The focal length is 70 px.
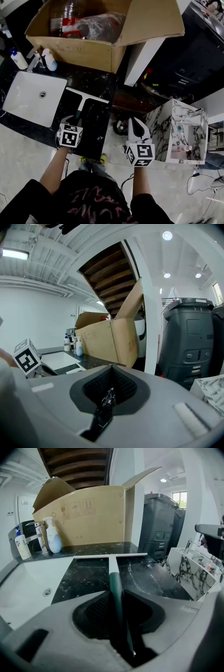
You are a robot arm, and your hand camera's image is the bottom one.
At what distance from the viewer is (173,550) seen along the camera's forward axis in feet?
1.48

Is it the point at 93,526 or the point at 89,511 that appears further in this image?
the point at 93,526

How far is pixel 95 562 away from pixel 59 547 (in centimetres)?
23.1

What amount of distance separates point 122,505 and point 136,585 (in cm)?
32.4

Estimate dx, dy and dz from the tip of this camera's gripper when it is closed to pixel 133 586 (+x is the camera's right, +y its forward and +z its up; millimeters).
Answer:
(32, 20, -6)

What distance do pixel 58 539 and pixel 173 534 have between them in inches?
51.76

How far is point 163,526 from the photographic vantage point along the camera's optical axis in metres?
0.64

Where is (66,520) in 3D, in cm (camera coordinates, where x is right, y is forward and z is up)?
(-21.8, 25.4, 18.8)

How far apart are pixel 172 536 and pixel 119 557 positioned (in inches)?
42.89

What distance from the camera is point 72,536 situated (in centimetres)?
31.4

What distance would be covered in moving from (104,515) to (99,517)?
2.8 cm

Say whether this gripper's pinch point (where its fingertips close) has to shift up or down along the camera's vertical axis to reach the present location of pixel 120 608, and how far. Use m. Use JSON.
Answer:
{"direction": "down", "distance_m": 0.024}

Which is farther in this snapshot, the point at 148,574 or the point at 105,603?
the point at 148,574

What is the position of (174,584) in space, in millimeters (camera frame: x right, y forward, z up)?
(152, 120, -63)

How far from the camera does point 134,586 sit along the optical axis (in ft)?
0.43

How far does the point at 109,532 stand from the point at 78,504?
0.20 meters

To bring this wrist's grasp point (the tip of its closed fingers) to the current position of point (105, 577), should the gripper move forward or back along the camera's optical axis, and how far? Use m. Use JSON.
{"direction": "forward", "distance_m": 0.042}

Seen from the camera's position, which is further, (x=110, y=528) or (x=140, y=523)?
(x=140, y=523)

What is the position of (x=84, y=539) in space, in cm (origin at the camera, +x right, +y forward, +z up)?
(-15.2, 33.8, 11.0)

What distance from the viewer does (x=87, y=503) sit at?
22.2 cm

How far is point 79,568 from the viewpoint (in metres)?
0.18

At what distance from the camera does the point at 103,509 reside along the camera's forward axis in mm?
249

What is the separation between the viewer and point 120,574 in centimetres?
16.1

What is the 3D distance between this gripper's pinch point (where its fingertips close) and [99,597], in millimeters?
42

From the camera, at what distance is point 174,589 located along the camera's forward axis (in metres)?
0.11

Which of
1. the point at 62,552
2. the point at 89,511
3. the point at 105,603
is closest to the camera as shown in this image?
the point at 105,603

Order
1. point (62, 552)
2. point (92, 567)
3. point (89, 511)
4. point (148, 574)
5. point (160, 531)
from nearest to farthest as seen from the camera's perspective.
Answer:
point (148, 574) < point (92, 567) < point (89, 511) < point (62, 552) < point (160, 531)
